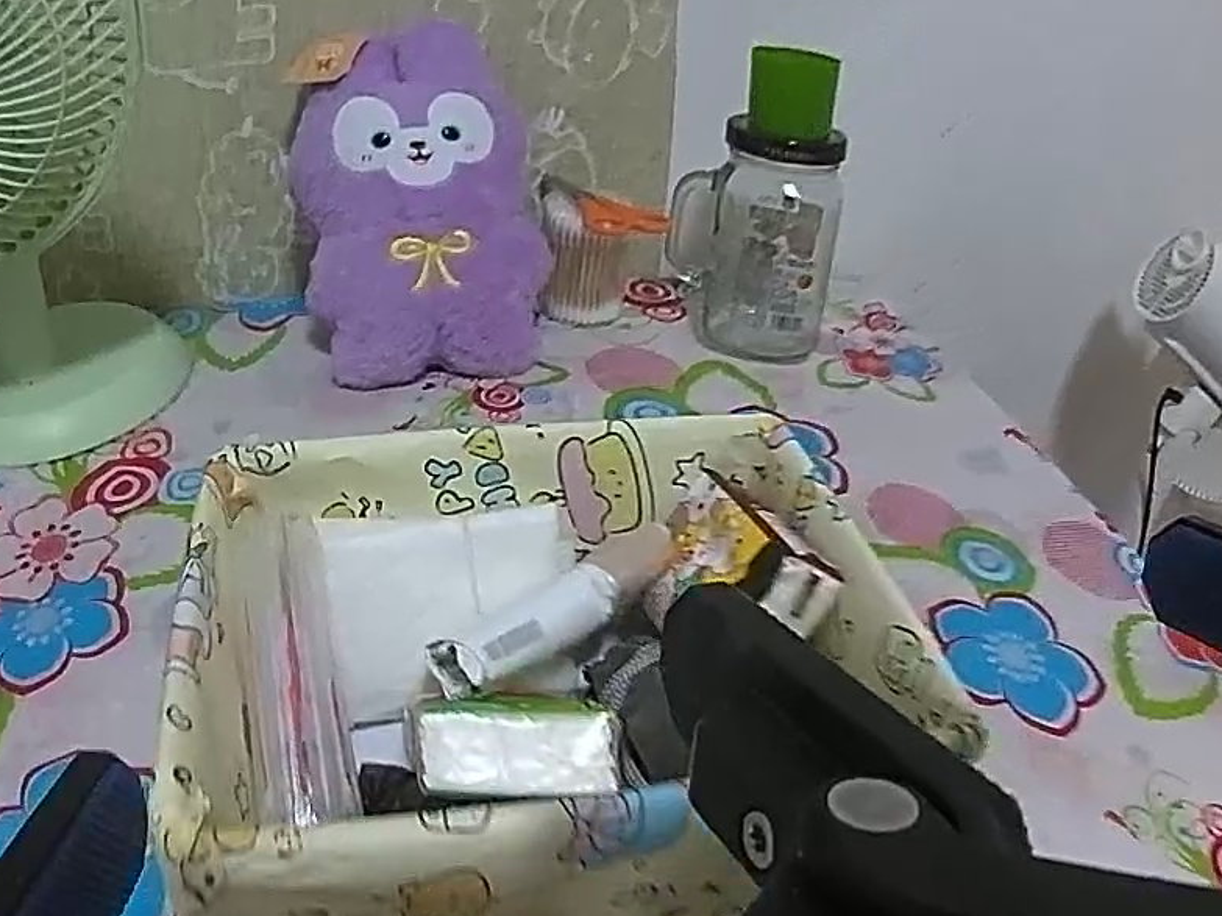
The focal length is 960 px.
Tap the green lid on its side farthest from the purple plush toy. Does it scoot right or left as the camera sees it?

left

Suppose the camera were aimed squarely at the green lid. Which way, right or left, should it pan to center the purple plush toy?

left

